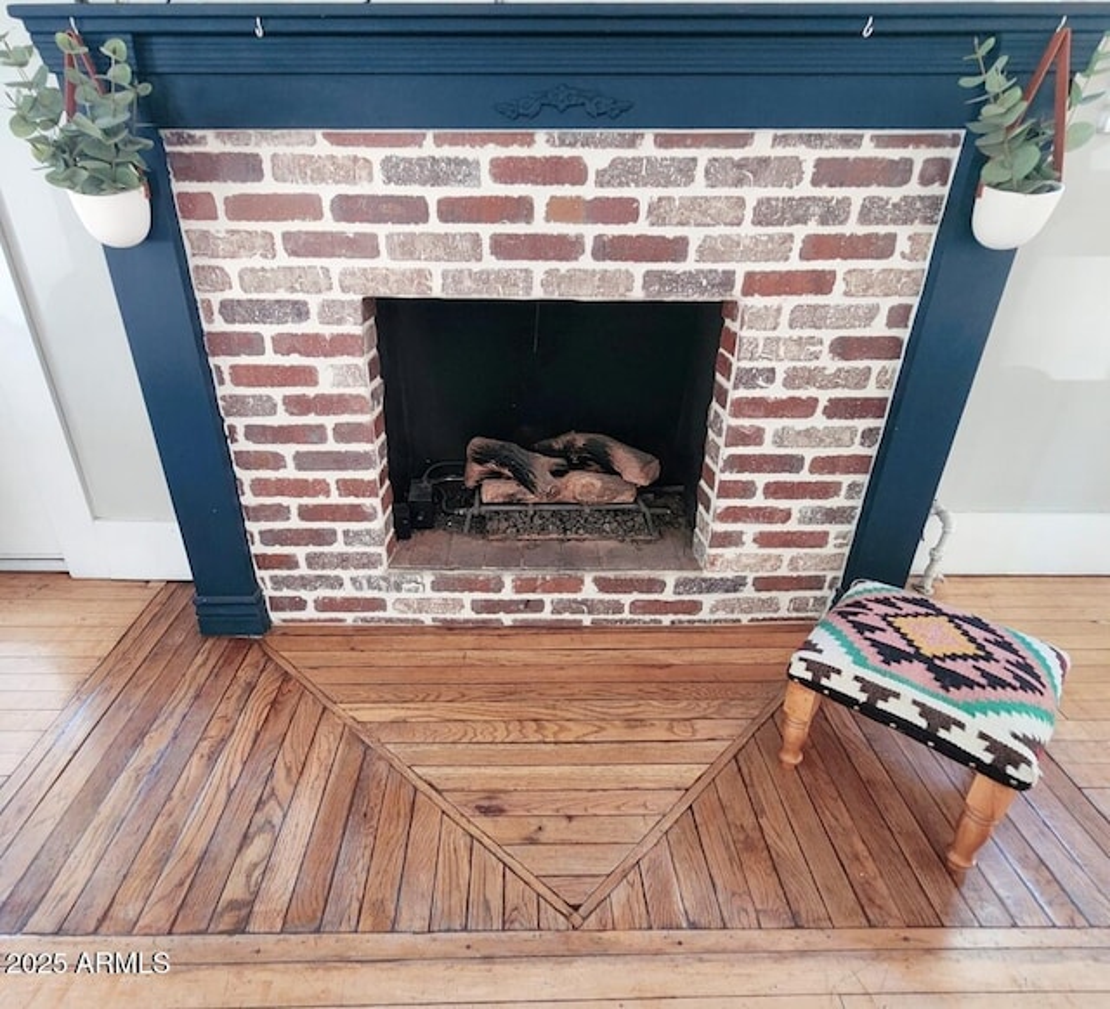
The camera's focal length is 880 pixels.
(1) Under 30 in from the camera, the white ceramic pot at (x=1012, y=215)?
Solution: nope
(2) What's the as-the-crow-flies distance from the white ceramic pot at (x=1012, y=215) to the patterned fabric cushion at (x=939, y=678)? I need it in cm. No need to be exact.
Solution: 79 cm
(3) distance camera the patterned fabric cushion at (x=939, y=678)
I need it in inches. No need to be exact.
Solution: 58 in
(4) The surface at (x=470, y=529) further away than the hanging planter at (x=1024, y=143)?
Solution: yep
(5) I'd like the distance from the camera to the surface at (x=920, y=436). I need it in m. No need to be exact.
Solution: 1.79 m
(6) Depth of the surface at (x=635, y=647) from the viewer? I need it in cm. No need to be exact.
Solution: 197 cm
